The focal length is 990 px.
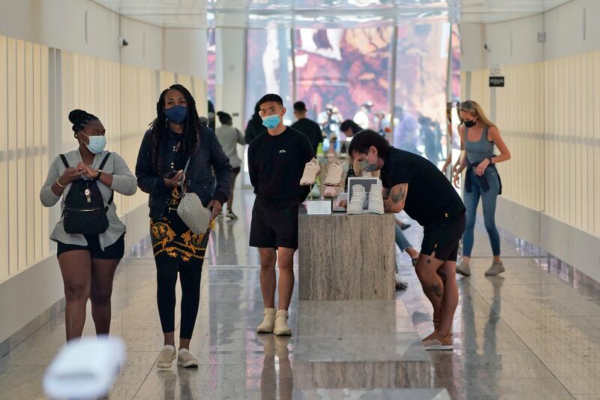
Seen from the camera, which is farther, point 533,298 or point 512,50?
point 512,50

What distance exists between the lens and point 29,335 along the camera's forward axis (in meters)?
6.39

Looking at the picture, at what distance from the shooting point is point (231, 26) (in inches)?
626

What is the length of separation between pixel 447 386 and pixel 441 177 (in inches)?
45.1

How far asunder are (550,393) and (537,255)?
4821 mm

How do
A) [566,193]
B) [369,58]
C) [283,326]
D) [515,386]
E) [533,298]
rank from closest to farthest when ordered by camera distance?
[515,386] → [283,326] → [533,298] → [566,193] → [369,58]

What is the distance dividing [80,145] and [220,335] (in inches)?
70.2

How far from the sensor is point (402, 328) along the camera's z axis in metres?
4.47

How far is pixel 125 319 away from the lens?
691cm

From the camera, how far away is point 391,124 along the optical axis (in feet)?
71.7

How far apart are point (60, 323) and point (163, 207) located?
1.99 meters

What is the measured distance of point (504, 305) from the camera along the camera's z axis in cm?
724

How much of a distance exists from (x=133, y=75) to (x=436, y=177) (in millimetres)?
5694

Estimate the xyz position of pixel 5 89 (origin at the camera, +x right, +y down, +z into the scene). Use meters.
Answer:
(-1.85, -0.69, 6.23)

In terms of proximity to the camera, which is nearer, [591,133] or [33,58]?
[33,58]

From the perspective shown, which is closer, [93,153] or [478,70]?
[93,153]

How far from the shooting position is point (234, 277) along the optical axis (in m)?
8.70

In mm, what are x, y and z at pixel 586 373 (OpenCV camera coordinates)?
(1547, 934, 5340)

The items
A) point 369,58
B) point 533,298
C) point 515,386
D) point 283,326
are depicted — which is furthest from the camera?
point 369,58

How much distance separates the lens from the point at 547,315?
22.6 ft

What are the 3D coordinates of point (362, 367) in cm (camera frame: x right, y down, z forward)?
(25, 66, 389)

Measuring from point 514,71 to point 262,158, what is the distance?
4505 mm

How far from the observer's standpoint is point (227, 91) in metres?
19.4
